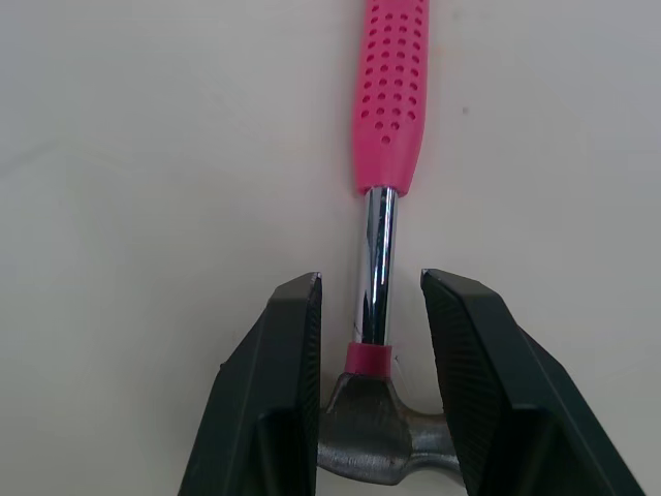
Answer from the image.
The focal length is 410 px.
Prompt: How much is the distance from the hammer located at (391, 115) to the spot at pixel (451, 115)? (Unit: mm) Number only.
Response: 25

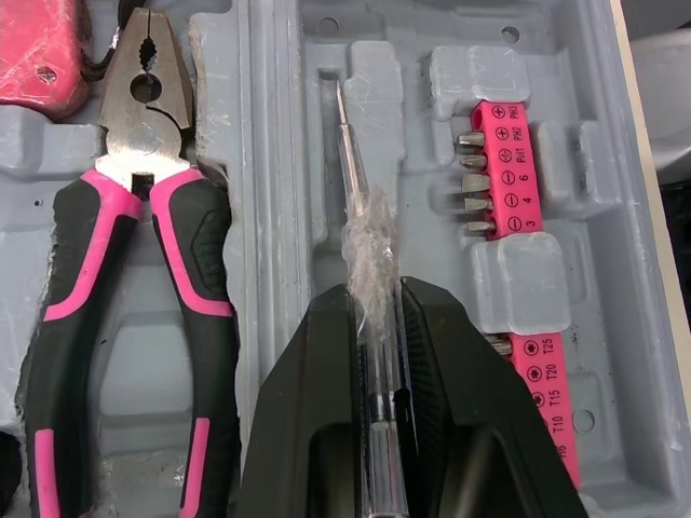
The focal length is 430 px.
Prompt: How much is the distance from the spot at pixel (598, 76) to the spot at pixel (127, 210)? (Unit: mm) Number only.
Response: 165

